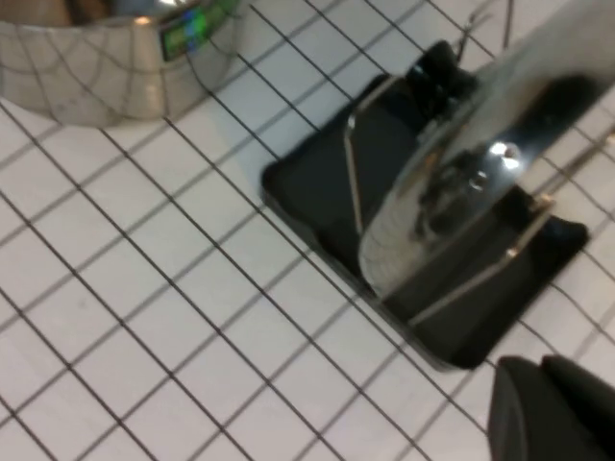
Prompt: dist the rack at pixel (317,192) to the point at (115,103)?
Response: 0.157 m

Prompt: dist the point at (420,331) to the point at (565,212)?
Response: 0.172 m

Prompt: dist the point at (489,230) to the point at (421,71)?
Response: 0.181 m

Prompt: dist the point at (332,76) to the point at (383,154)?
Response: 0.081 m

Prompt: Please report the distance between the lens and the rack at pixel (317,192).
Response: 0.448 m

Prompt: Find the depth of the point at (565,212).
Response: 0.481 m

